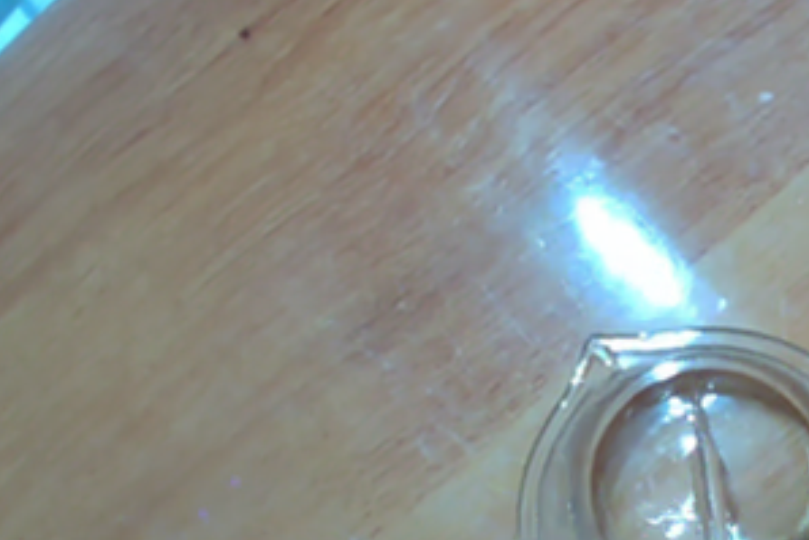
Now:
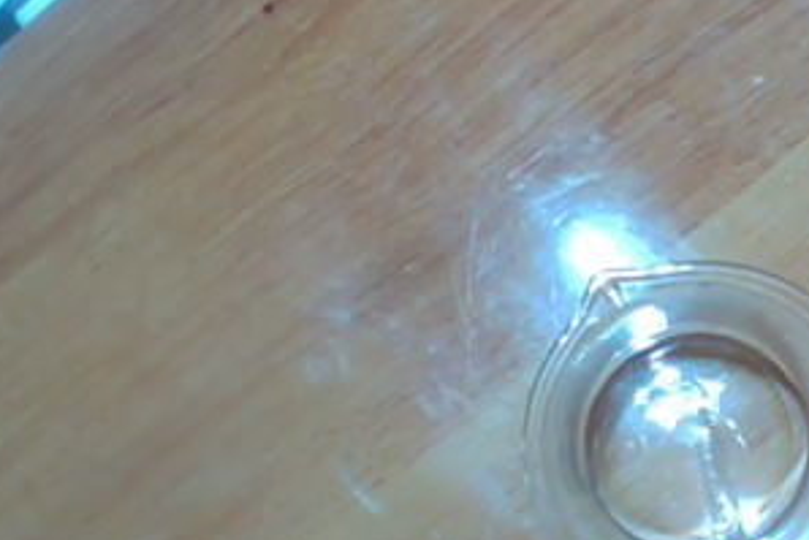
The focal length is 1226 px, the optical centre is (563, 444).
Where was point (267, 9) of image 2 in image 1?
[244, 34]
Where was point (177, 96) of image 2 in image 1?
[154, 129]
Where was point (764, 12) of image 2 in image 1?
[770, 22]
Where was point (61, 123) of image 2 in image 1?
[34, 161]
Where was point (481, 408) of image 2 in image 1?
[482, 451]
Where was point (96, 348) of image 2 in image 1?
[81, 396]
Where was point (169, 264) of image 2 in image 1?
[153, 307]
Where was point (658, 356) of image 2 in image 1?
[665, 394]
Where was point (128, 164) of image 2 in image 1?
[106, 202]
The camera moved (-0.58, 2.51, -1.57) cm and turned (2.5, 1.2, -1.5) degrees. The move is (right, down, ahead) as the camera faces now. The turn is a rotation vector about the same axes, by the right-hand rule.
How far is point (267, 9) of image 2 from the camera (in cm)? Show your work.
Match in image 1: (244, 34)
Lens distortion: small
Without the rotation = (244, 34) rotated by (-2.5, -1.2, 1.5) degrees = (231, 82)
Parallax in y = 82 - 9 = 73 px
Pixels from centre = 82 - 444 = -362 px
Depth = (focal length · move down - pixels from centre · move ahead) / parallax = (1226 · 2.51 - (-362) · (-1.57)) / 73 = (3077.26 - 568.34) / 73 = 2508.92 / 73 = 34.4 cm
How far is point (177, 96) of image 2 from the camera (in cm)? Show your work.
Match in image 1: (154, 129)
Lens distortion: small
Without the rotation = (154, 129) rotated by (-2.5, -1.2, 1.5) degrees = (137, 173)
Parallax in y = 173 - 96 = 77 px
Pixels from centre = 173 - 444 = -271 px
Depth = (focal length · move down - pixels from centre · move ahead) / parallax = (1226 · 2.51 - (-271) · (-1.57)) / 77 = (3077.26 - 425.47) / 77 = 2651.79 / 77 = 34.4 cm
